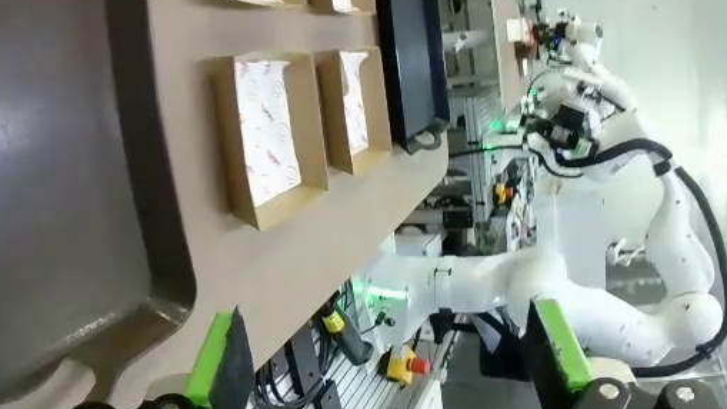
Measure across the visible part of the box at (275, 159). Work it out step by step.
Physical size ~ 15.4 cm
Edge pixels: (261, 52), (283, 221)
Size in the image = sqrt((283 - 261)**2 + (221 - 52)**2) = 170 px
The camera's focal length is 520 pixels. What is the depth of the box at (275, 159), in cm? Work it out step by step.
Distance = focal length * physical size / size in the image = 520 * 15.4 / 170 = 47.1 cm
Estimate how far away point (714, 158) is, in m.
3.50
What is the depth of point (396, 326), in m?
1.02
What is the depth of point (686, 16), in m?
3.79
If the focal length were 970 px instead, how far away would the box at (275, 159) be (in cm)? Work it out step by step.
Distance = focal length * physical size / size in the image = 970 * 15.4 / 170 = 87.9 cm
